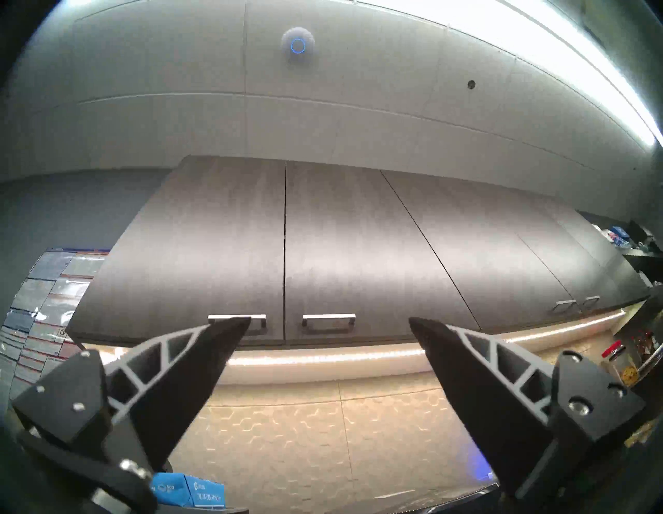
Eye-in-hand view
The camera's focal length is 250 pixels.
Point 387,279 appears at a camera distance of 65 cm.
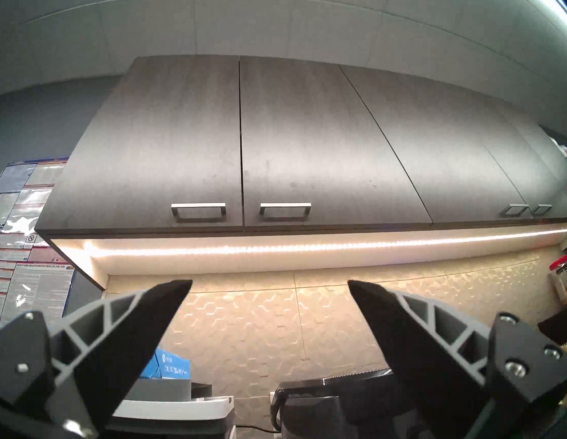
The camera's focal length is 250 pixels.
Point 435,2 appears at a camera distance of 142 cm.
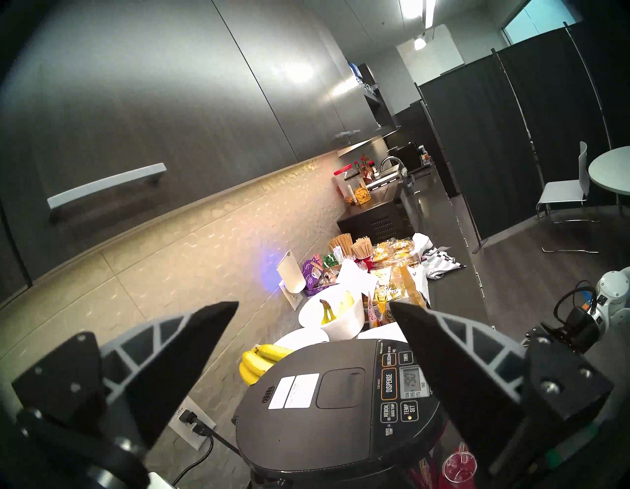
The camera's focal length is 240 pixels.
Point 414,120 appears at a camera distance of 384 cm.
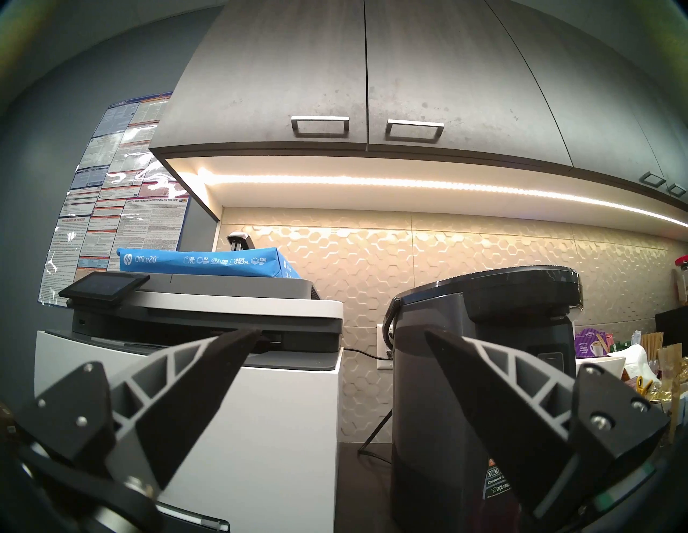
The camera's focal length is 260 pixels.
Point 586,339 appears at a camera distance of 65 cm.
